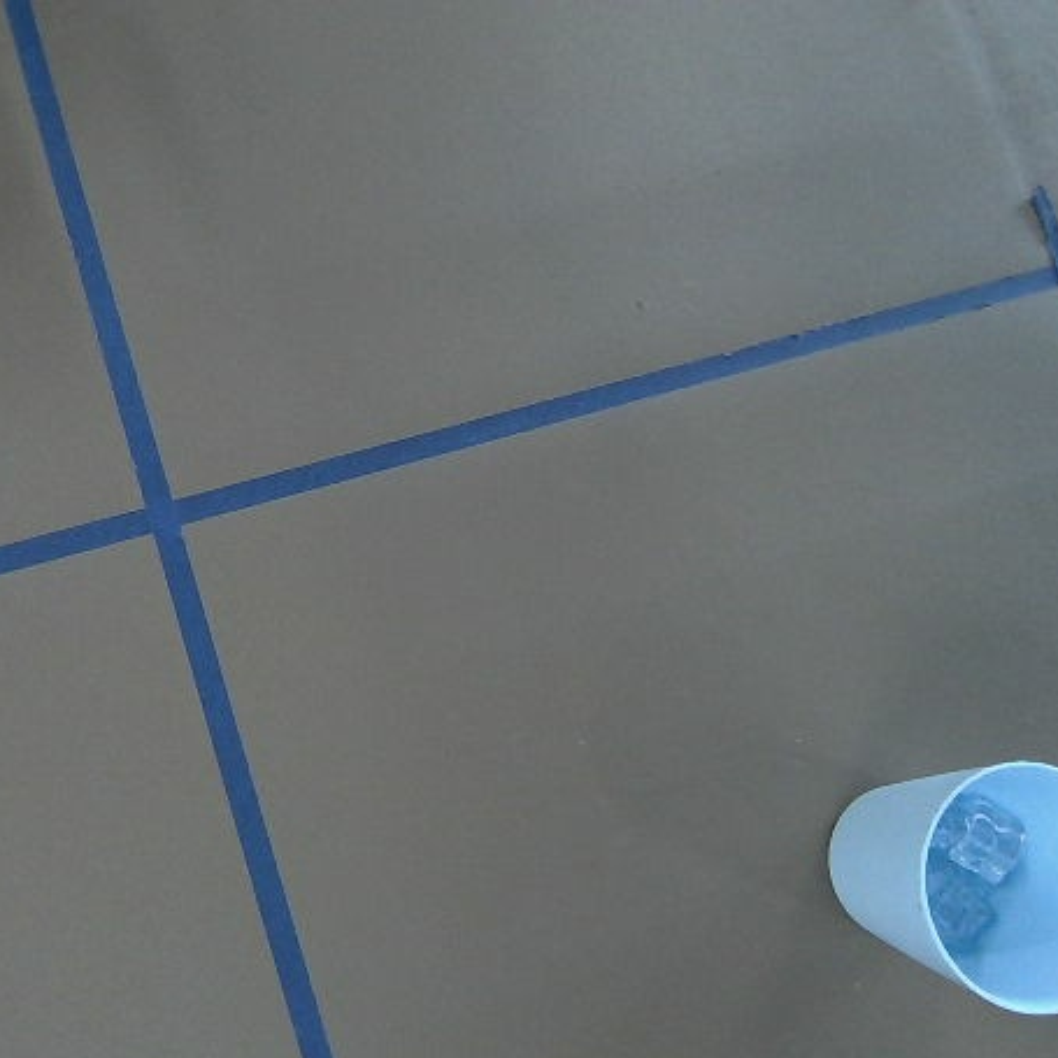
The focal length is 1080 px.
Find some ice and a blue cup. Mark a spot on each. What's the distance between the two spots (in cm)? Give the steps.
Ice: at (991, 840), depth ≈ 38.7 cm
Blue cup: at (882, 873), depth ≈ 36.3 cm
Gap across the image ≈ 4.9 cm
Depth gap = 38.7 - 36.3 = 2.4 cm
Straight-line distance = √(gap across the image² + depth gap²) = √(4.9² + 2.4²) = 5.5 cm
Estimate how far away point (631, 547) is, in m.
0.424
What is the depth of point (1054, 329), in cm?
46.8
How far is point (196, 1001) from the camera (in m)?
0.373
